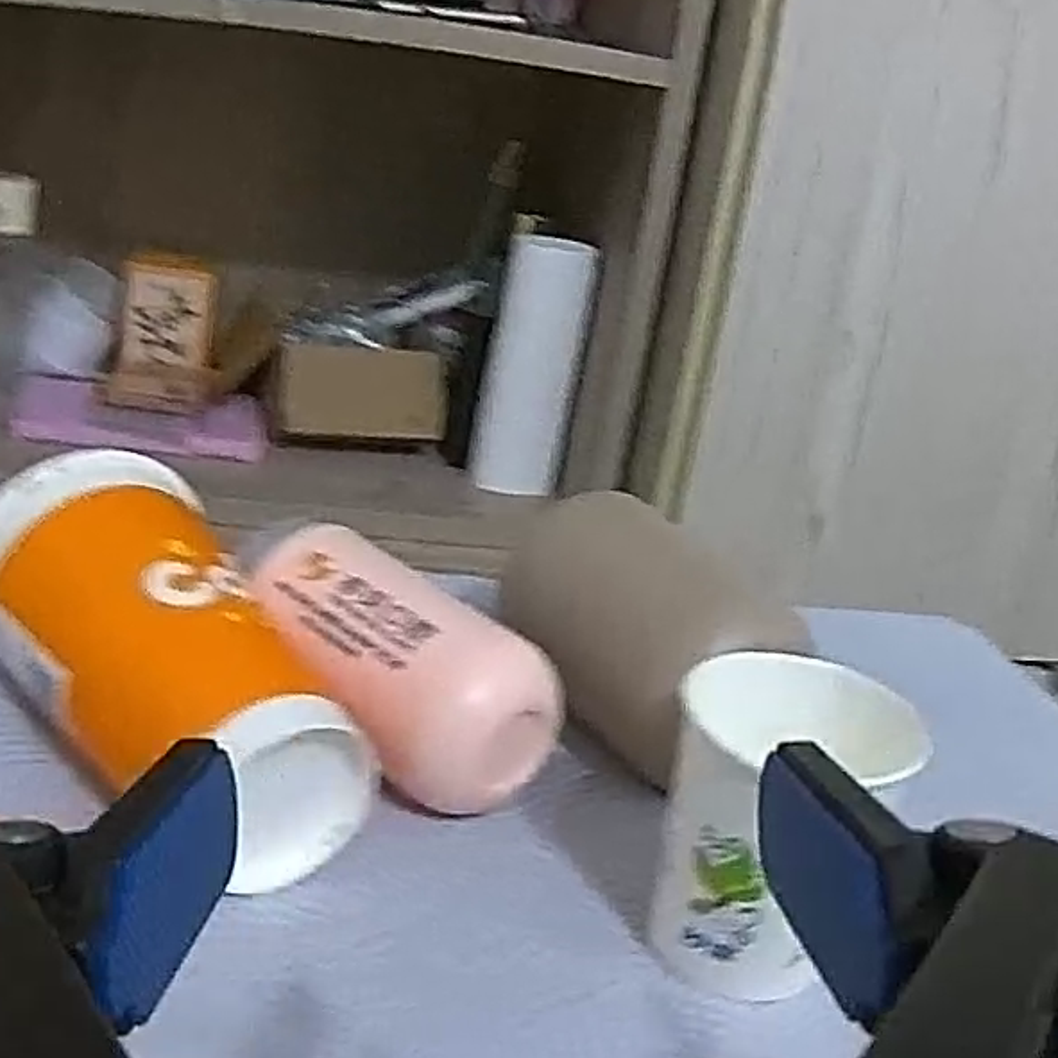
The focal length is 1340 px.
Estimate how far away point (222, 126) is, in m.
1.020
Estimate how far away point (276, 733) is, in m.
0.338
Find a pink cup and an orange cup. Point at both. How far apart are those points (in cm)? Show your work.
Pink cup: pixel (462, 704), depth: about 39.0 cm
Orange cup: pixel (104, 589), depth: about 37.6 cm
Gap in the image plane: about 10.9 cm
Depth gap = 39.0 - 37.6 = 1.4 cm
Distance = sqrt(gap in the image plane^2 + depth gap^2) = sqrt(10.9^2 + 1.4^2) = 11.0 cm
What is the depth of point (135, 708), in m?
0.353
